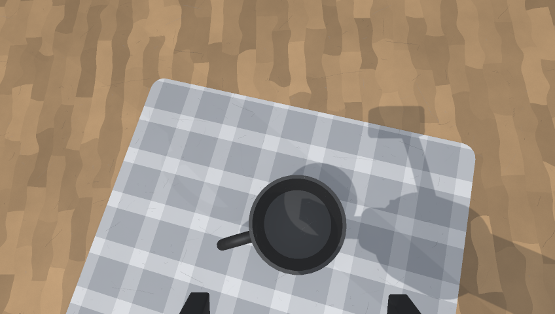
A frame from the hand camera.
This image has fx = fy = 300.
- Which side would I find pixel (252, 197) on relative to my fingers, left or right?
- Left
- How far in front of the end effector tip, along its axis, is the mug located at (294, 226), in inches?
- 7.0 in
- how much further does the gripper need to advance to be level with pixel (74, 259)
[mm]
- 185 mm
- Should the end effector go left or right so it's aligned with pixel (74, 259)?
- Left
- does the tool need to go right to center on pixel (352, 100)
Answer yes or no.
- Yes
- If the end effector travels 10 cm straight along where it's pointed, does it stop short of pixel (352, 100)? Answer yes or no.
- Yes
